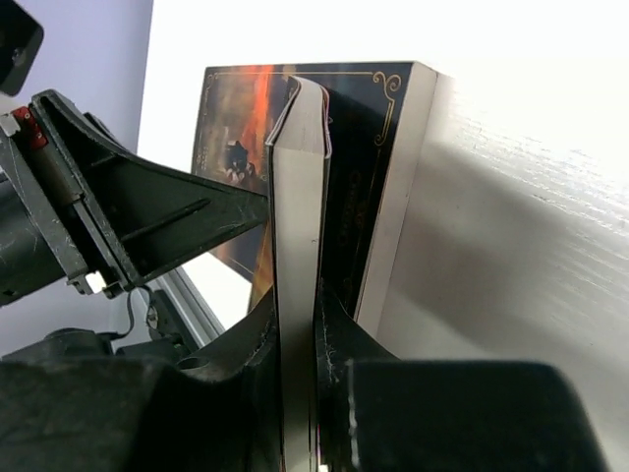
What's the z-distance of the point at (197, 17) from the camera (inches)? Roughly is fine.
14in
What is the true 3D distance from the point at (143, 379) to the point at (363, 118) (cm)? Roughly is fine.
17cm
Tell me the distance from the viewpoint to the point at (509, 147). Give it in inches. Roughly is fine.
6in
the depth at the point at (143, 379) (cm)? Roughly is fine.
3cm
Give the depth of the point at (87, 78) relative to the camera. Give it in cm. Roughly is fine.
48cm
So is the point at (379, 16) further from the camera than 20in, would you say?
no
